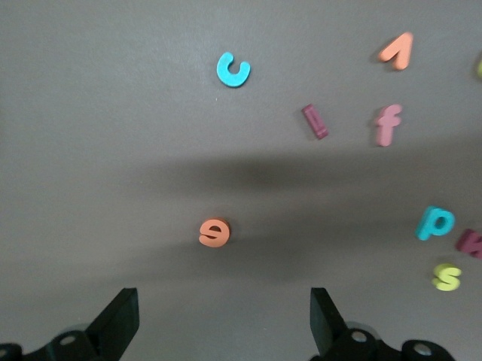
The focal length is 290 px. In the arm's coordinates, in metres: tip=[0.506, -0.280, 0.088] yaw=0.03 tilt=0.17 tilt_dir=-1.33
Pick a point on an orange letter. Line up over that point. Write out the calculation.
Orange letter: pixel (212, 237)
Where the gripper would land: (227, 230)
Error right in the image ≈ -0.014 m
Error up in the image ≈ -0.007 m
Image right, in the arm's axes = (cos(yaw), sin(yaw)) = (cos(0.03), sin(0.03)) = (1.000, 0.030)
Image up, in the arm's axes = (-sin(yaw), cos(yaw)) = (-0.030, 1.000)
Move = error right × image right + error up × image up = -0.014 × (1.000, 0.030) + (-0.007) × (-0.030, 1.000) = (-0.014, -0.007) m
New position = tip + move = (0.506, -0.280) + (-0.014, -0.007) = (0.492, -0.287) m
Length of the move = √((-0.014)² + (-0.007)²) = 0.016 m
Lined up before moving (within 0.02 m)? 0.016 < 0.02, so yes
